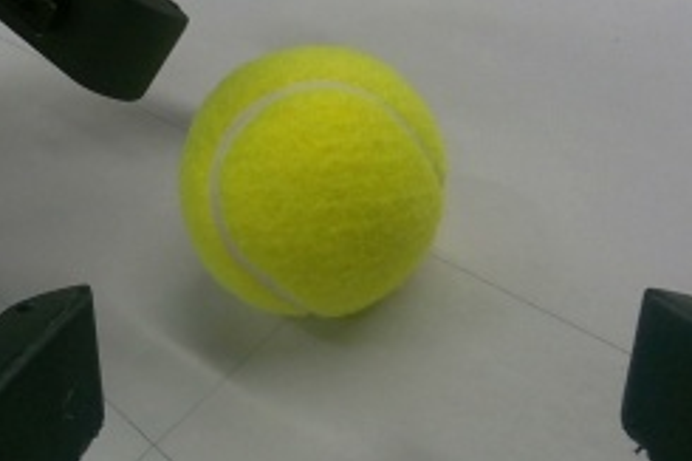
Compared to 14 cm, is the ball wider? No
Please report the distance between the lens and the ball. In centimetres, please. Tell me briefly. Maybe 12.5 cm.
